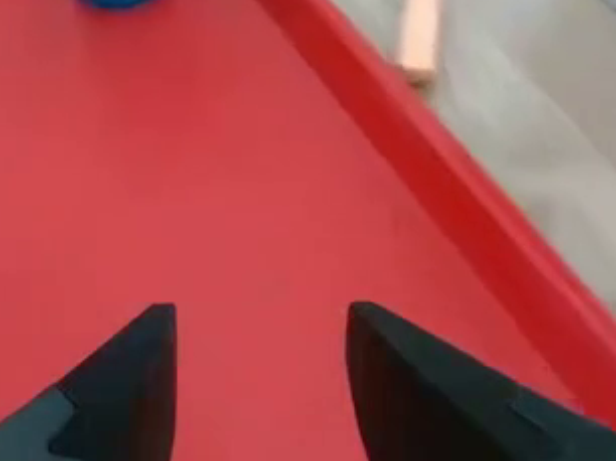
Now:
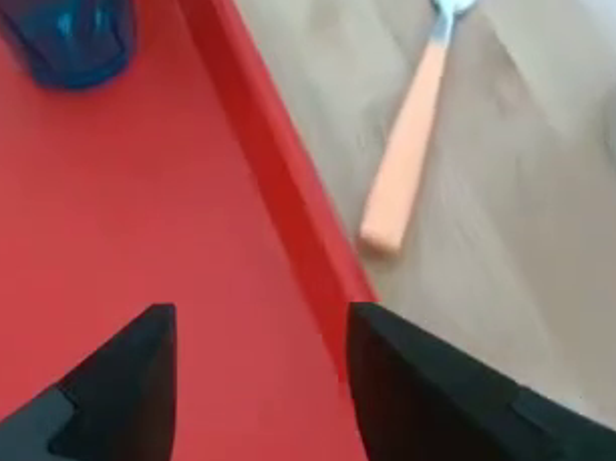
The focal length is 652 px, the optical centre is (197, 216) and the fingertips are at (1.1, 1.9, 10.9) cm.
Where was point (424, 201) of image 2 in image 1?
[447, 45]
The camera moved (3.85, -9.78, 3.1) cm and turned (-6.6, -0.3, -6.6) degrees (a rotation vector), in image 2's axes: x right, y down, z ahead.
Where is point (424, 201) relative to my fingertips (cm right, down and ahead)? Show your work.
Match in image 1: (447, 45)
Lens distortion: small
Without the rotation = (447, 45) rotated by (6.6, 0.3, 6.6) degrees = (483, -7)
Parallax in y = -7 - 201 = -208 px
Pixels from centre = -7 - 216 = -223 px
Depth = (focal length * move down - pixels from centre * move ahead) / parallax = (652 * (-9.78) - (-223) * 3.1) / (-208) = (-6376.56 - (-691.3)) / (-208) = -5685.26 / (-208) = 27.3 cm
Right of the camera = (x - centre x) * depth / focal length = (424 - 197) * 27.3 / 652 = 9.5 cm
Down from the camera = (y - centre y) * depth / focal length = (201 - 216) * 27.3 / 652 = -0.6 cm
Offset = (right, down, depth) - fingertips = (9.5, -0.6, 27.3) - (1.1, 1.9, 10.9) = (8.4, -2.5, 16.4) cm
Between the fingers? no
